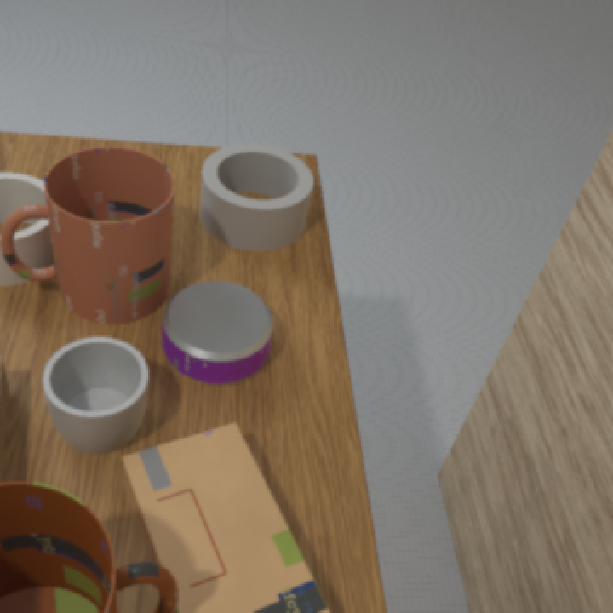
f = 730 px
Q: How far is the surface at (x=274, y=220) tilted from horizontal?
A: 90 deg
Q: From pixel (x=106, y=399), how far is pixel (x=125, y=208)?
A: 175 millimetres
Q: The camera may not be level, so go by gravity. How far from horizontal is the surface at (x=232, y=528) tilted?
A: 0 deg
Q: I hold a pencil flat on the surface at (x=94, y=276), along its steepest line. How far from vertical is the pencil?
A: 2 deg
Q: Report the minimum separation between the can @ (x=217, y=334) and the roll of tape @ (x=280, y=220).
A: 80 millimetres
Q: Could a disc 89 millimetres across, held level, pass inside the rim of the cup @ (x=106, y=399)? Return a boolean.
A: False
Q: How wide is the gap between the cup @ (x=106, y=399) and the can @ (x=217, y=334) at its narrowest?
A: 37 millimetres
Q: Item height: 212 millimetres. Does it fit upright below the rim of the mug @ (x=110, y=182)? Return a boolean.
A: False
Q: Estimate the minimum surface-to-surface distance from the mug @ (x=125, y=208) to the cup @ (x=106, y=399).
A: 60 millimetres
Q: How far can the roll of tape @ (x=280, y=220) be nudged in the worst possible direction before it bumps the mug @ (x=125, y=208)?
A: 63 millimetres
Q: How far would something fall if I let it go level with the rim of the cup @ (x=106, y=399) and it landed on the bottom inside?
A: 46 millimetres
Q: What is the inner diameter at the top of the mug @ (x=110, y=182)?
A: 93 millimetres
